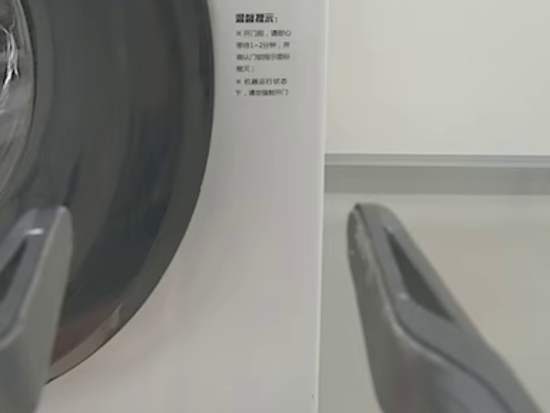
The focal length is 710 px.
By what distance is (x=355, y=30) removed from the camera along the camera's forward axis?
100.5 cm

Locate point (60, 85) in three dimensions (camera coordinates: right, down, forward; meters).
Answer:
(-0.113, -0.064, 0.370)

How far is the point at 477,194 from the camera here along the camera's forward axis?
1199 mm

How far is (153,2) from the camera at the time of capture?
34.4 cm

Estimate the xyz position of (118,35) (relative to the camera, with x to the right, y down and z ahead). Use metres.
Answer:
(-0.079, -0.086, 0.353)

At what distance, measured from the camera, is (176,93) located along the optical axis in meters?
0.365

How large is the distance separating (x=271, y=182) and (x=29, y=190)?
0.457 feet

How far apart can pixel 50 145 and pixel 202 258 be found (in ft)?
0.378

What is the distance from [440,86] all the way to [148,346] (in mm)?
709

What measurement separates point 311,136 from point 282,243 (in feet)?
0.236

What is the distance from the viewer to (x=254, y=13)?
0.368m

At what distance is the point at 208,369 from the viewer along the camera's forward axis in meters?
0.489

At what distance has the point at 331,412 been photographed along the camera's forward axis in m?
0.767

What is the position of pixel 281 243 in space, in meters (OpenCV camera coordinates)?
(0.004, 0.022, 0.438)

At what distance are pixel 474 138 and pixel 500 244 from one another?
16.3cm

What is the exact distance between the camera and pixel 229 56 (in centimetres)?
37.6

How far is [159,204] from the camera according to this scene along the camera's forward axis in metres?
0.392
